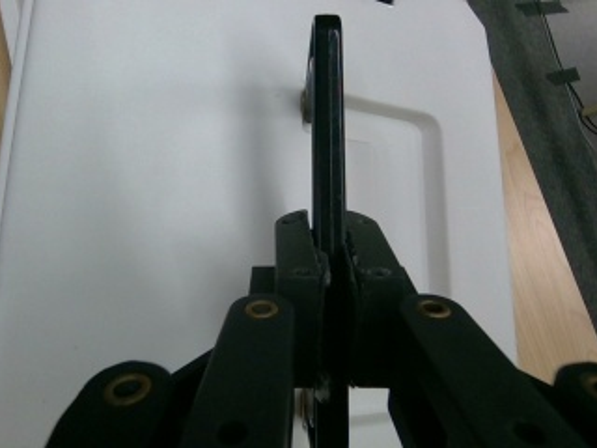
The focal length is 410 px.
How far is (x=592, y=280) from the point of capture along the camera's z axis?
4.101 ft

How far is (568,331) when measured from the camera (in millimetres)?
393

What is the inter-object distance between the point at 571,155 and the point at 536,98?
218 millimetres

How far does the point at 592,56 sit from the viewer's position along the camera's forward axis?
141.2cm

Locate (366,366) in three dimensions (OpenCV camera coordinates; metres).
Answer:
(0.014, 0.028, 0.081)

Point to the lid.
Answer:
(176, 187)

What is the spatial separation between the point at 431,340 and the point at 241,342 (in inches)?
1.18

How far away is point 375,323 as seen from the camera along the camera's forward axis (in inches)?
3.06

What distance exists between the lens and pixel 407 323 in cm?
6.9

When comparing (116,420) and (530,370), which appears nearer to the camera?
(116,420)

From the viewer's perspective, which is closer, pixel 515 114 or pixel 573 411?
pixel 573 411

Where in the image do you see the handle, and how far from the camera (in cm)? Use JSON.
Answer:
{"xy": [327, 112], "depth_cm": 9.9}

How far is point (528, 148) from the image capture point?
1260 millimetres

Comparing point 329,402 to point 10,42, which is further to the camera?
point 10,42

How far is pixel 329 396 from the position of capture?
3.33 inches

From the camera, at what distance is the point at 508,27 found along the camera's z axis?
4.327ft

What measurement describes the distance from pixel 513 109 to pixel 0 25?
133.7 centimetres

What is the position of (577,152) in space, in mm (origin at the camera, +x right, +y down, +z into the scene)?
(902, -233, 1321)

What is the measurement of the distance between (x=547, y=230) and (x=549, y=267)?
37 mm
